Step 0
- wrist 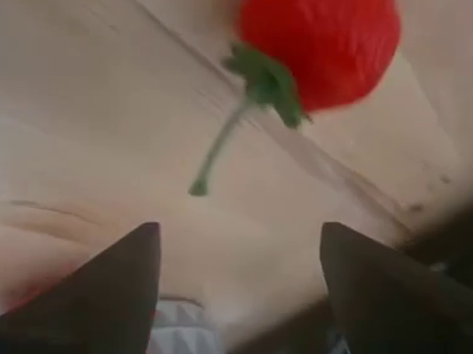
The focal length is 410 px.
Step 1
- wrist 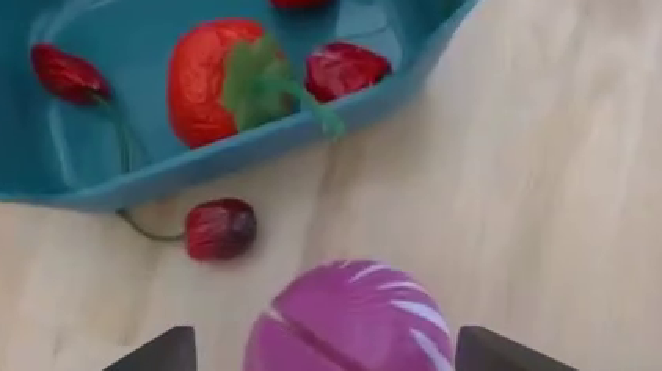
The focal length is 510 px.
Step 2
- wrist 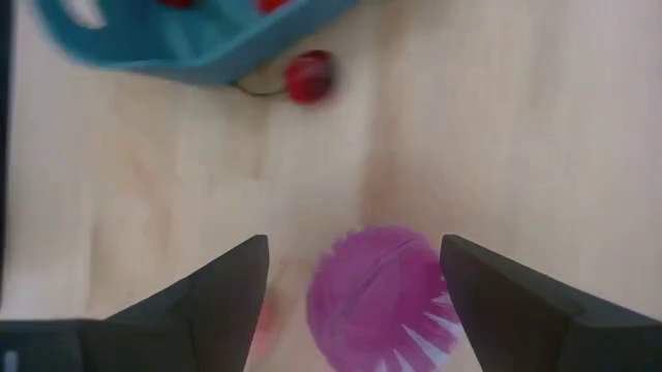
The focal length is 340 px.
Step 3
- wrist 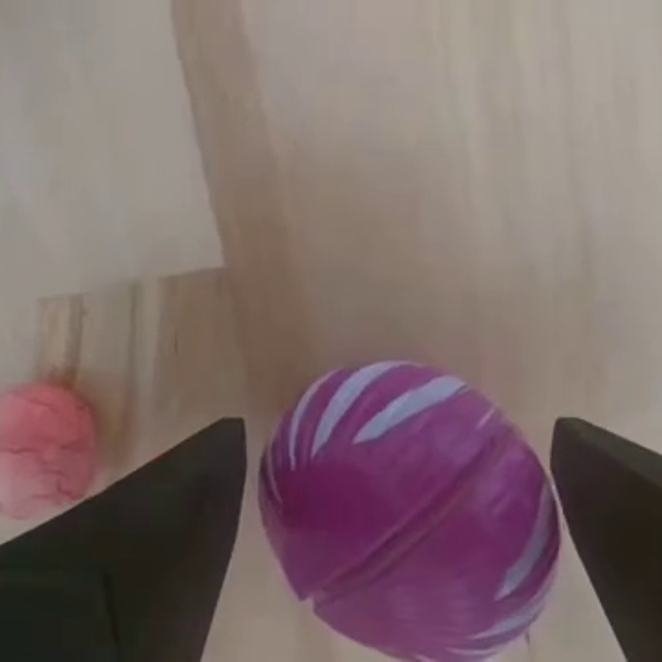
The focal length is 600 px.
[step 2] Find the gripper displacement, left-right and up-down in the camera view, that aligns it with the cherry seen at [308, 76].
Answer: Depth aside, aligning with the cherry seen at [308, 76] needs a move of 1.9 cm to the left and 5.1 cm up.
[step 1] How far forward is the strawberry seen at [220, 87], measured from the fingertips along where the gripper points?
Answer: In the gripper's forward direction, the gap from the tips to the strawberry seen at [220, 87] measures 5.7 cm.
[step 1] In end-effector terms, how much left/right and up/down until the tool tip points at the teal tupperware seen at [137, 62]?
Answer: The sideways and vertical offset from the gripper's axis to the teal tupperware seen at [137, 62] is 6.5 cm to the left and 5.7 cm up.
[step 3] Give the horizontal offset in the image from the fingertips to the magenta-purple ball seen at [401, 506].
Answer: The side-to-side move that centers the gripper on the magenta-purple ball seen at [401, 506] is 0.3 cm to the left.
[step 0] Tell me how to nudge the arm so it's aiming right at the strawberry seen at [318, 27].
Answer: Pointing the fingers straight at the strawberry seen at [318, 27] calls for a shift of 1.2 cm to the right and 5.3 cm up.
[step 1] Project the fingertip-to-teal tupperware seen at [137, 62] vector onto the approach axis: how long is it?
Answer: The fingertips would come level with the teal tupperware seen at [137, 62] after a forward move of 9.9 cm.
